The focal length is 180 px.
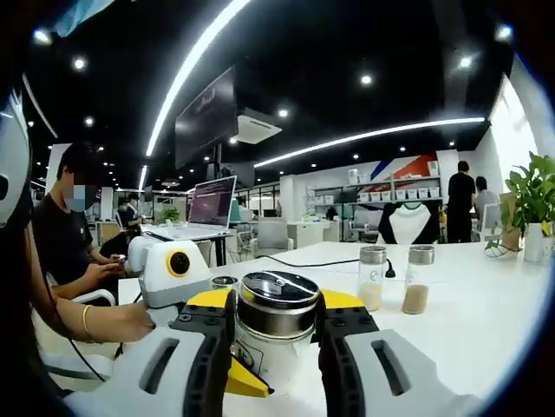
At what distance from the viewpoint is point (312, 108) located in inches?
118.45

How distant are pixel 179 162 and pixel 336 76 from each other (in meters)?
2.534

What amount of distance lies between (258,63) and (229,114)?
204.1cm

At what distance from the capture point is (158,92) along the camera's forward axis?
2.054 meters

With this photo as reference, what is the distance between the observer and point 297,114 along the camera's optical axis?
10.648 ft

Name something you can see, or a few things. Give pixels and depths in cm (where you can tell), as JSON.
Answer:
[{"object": "long white tabletop", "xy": [486, 295]}, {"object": "black shirt", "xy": [74, 243]}, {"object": "dark flat monitor", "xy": [208, 117], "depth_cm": 72.7}, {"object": "open silver laptop", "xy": [208, 208], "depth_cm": 83.9}]

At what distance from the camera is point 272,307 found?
8.0 centimetres

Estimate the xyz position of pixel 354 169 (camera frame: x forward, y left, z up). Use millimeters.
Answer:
(4930, -2311, 1133)

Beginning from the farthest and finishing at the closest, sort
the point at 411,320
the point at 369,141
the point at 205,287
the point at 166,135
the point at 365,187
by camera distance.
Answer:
the point at 365,187 → the point at 369,141 → the point at 166,135 → the point at 411,320 → the point at 205,287

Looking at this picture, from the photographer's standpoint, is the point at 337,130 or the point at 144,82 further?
the point at 337,130

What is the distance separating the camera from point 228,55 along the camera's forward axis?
1.688 metres

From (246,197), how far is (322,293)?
6.006 metres

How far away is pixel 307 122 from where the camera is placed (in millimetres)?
3541

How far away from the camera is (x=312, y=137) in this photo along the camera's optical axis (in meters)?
4.193

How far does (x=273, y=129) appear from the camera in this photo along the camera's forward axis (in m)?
3.178

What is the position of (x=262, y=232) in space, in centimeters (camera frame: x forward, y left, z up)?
(284.7, 20.1, -37.1)

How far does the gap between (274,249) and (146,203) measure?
3.368 metres

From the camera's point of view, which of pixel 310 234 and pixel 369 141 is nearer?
pixel 310 234
